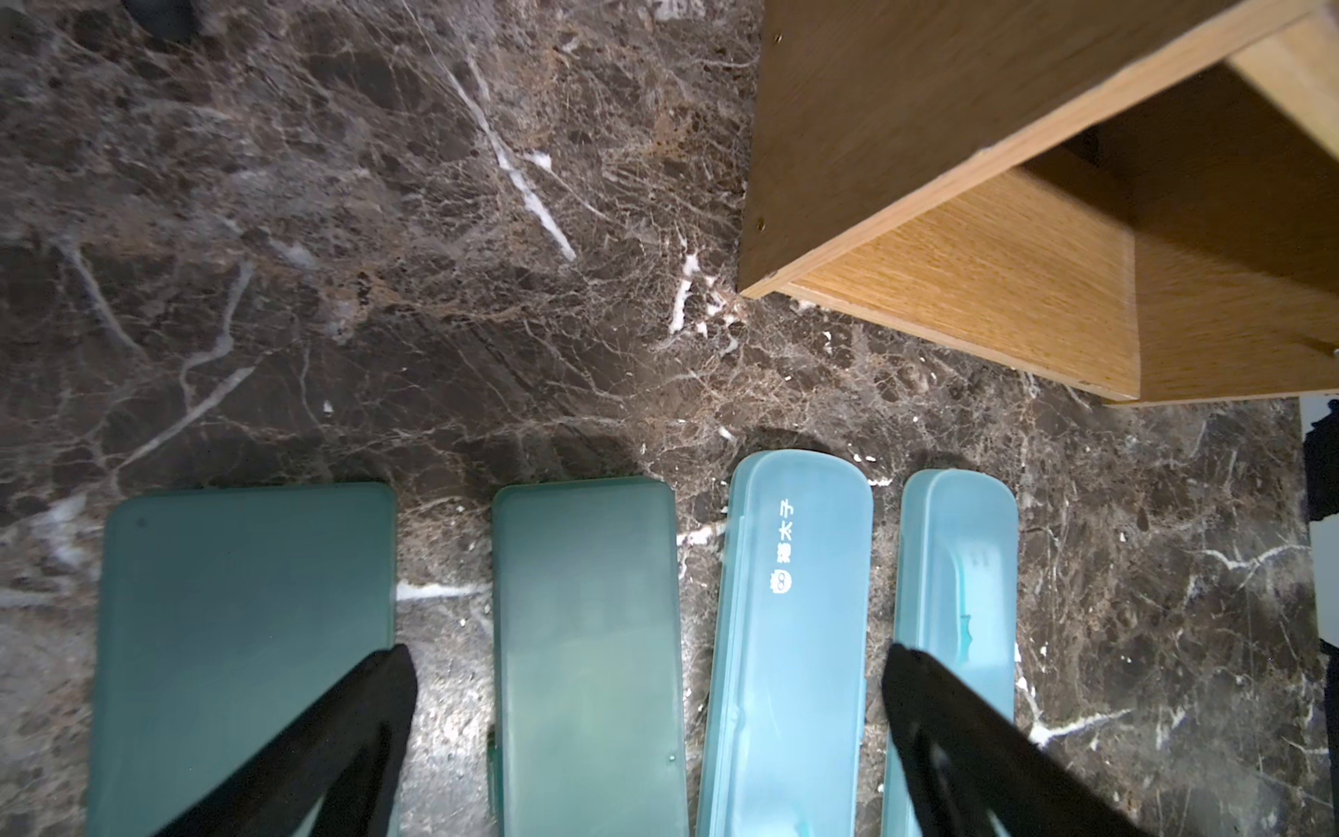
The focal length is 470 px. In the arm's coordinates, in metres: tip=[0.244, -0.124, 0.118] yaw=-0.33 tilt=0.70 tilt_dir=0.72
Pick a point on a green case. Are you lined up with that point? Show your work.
Green case: pixel (586, 615)
Where the gripper would land if lowered straight down: (573, 586)
Gap right in the picture ≈ 0.006 m
Gap up in the picture ≈ -0.011 m
Picture right, in the arm's axes = (cos(yaw), sin(yaw)) = (cos(-0.33), sin(-0.33)) = (0.946, -0.324)
Picture up, in the arm's axes = (-sin(yaw), cos(yaw)) = (0.324, 0.946)
Move = gap right × picture right + gap up × picture up = 0.006 × (0.946, -0.324) + (-0.011) × (0.324, 0.946) = (0.002, -0.012) m
New position = tip + move = (0.244, -0.124) + (0.002, -0.012) = (0.246, -0.136) m
Distance to move = √(0.002² + (-0.012)²) = 0.012 m
Lined up (within 0.02 m)? 0.012 < 0.02, so yes
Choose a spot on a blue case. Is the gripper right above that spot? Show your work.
Blue case: pixel (789, 651)
Where the gripper would land if lowered straight down: (573, 586)
Gap right in the picture ≈ 0.097 m
Gap up in the picture ≈ -0.036 m
Picture right, in the arm's axes = (cos(yaw), sin(yaw)) = (cos(-0.33), sin(-0.33)) = (0.946, -0.324)
Picture up, in the arm's axes = (-sin(yaw), cos(yaw)) = (0.324, 0.946)
Move = gap right × picture right + gap up × picture up = 0.097 × (0.946, -0.324) + (-0.036) × (0.324, 0.946) = (0.080, -0.065) m
New position = tip + move = (0.244, -0.124) + (0.080, -0.065) = (0.324, -0.189) m
Distance to move = √(0.080² + (-0.065)²) = 0.103 m
Lined up (within 0.02 m)? 0.103 ≥ 0.02, so no
